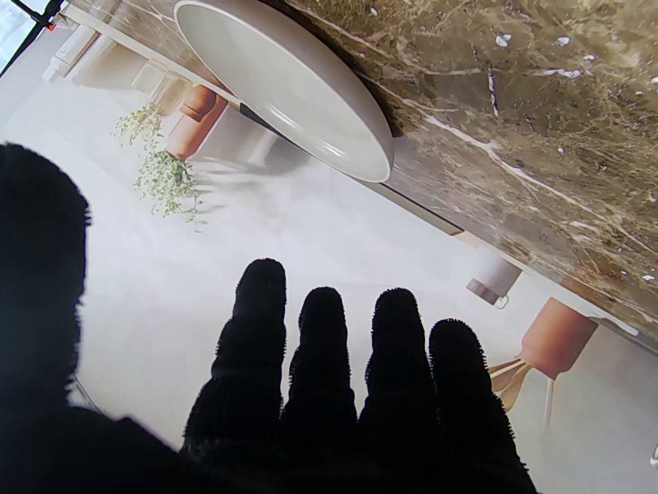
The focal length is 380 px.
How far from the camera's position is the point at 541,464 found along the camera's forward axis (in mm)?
548

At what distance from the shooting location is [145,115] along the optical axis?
806 millimetres

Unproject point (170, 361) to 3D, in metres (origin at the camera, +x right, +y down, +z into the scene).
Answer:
(-0.298, 0.214, 0.675)

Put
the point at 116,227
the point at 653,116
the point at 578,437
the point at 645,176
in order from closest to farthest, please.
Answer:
the point at 653,116 → the point at 645,176 → the point at 578,437 → the point at 116,227

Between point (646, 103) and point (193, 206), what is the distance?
703mm

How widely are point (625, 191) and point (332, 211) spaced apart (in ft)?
1.586

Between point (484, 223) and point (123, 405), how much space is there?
68.9cm

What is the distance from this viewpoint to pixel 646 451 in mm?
528

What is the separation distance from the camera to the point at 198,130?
2.540 feet

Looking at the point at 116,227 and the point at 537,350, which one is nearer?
the point at 537,350

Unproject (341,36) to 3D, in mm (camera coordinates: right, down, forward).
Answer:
(8, -151, 273)

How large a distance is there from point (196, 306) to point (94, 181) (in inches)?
15.22

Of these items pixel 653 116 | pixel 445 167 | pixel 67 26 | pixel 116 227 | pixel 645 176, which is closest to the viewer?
pixel 653 116

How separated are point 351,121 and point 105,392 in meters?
0.684

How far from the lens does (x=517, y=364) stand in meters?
0.583

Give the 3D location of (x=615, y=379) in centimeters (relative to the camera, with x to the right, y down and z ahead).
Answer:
(40.3, 18.7, 55.5)

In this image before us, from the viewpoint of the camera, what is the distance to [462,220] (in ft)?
1.631

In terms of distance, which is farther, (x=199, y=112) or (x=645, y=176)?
(x=199, y=112)

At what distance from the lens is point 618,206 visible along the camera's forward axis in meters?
0.259

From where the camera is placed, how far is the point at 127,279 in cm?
72.8

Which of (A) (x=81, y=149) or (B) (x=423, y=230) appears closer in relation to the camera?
(B) (x=423, y=230)

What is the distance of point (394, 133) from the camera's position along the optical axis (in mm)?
377

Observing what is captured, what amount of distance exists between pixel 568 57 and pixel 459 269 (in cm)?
48.0
